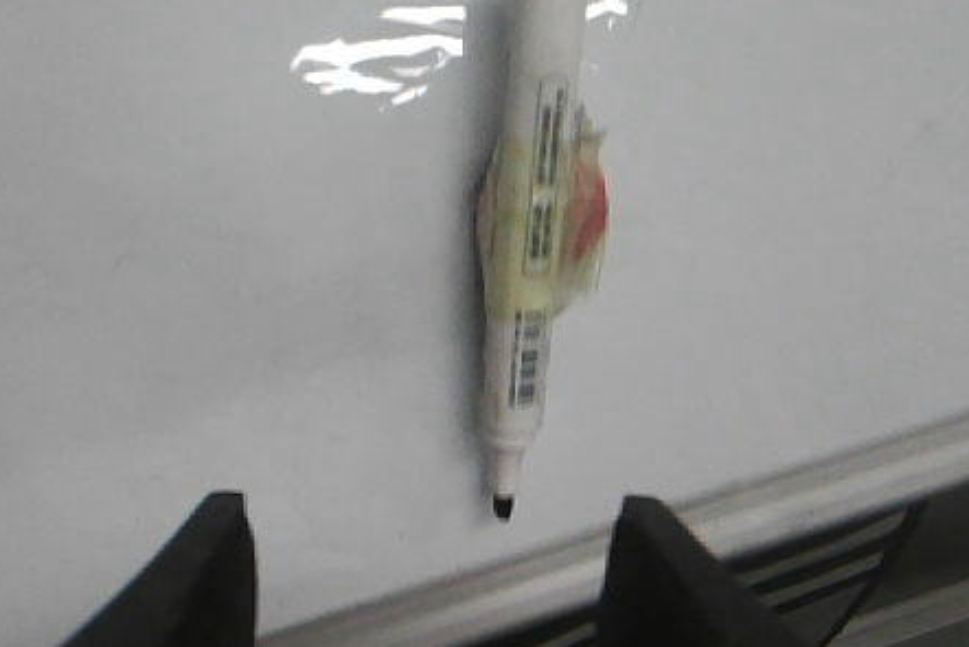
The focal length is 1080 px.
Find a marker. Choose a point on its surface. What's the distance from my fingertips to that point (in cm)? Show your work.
Where the fingertips would meet: at (425, 570), depth ~ 11.6 cm
Marker: at (527, 187), depth ~ 21.9 cm
Ahead = object depth - fingertip depth = 21.9 - 11.6 = 10.3 cm
Right of the fingertips ~ 2.0 cm
Down from the fingertips ~ -4.8 cm
Distance = sqrt(ahead**2 + right**2 + down**2) = sqrt(10.3**2 + 2.0**2 + (-4.8)**2) = 11.5 cm
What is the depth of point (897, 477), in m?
0.282
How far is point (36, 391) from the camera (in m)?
0.240
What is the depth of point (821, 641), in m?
0.567
